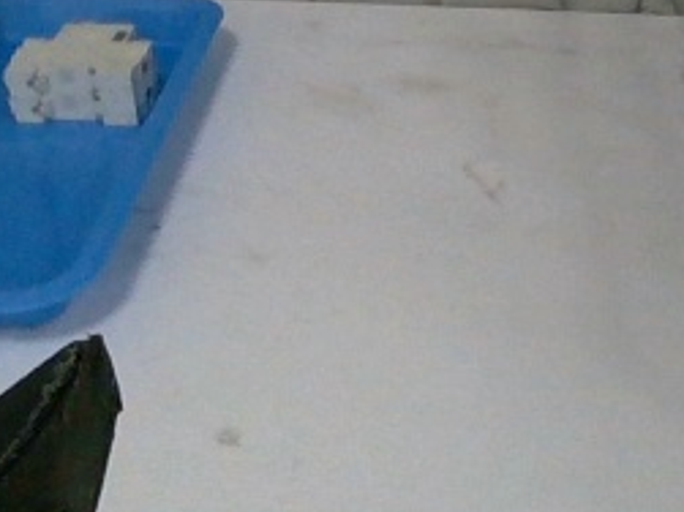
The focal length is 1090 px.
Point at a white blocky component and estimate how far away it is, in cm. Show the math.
Position in the image: (91, 72)
Opposite edges: (7, 70), (154, 75)
Span in pixels = √((154 - 7)² + (75 - 70)²) = 147 px
Actual span ≈ 8.3 cm
Depth = focal length · actual span / span in pixels = 1090 · 8.3 / 147 = 61.5 cm
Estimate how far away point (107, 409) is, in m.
0.100
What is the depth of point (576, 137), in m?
0.650
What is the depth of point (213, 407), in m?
0.452
